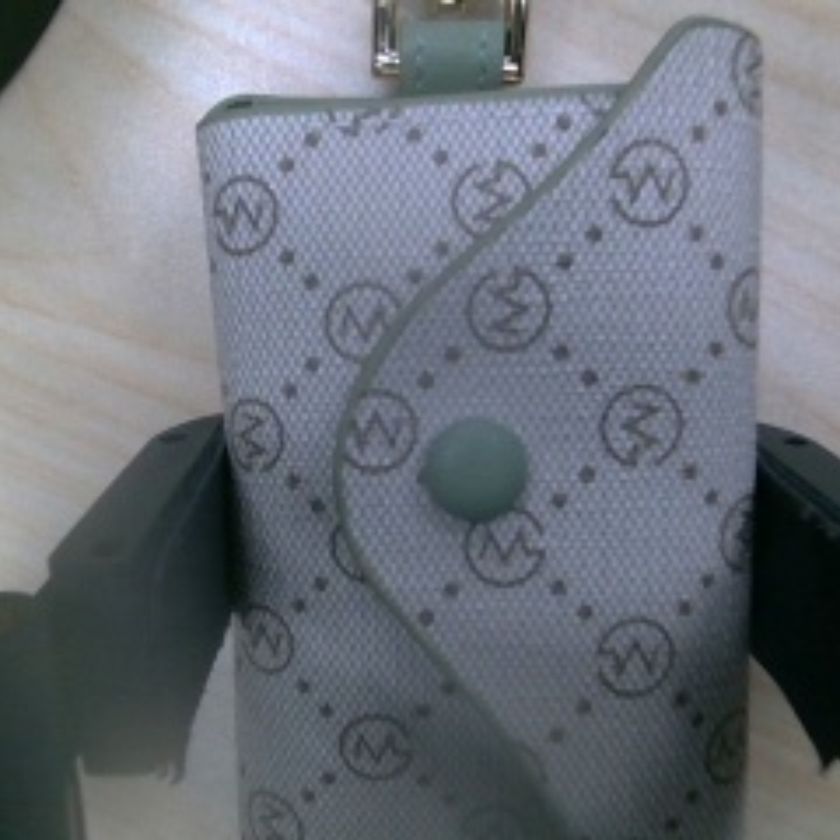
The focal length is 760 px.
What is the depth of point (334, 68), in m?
0.099
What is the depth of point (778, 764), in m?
0.110
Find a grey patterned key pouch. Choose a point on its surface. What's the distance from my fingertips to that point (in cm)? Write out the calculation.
Where the fingertips would meet: at (465, 463), depth: about 11.2 cm
Grey patterned key pouch: at (488, 435), depth: about 7.6 cm
Forward = object depth - fingertip depth = 7.6 - 11.2 = -3.6 cm
Right of the fingertips: about 0.0 cm
Down from the fingertips: about -0.5 cm
Distance = sqrt(forward^2 + right^2 + down^2) = sqrt((-3.6)^2 + 0.0^2 + (-0.5)^2) = 3.6 cm
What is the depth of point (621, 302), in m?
0.077
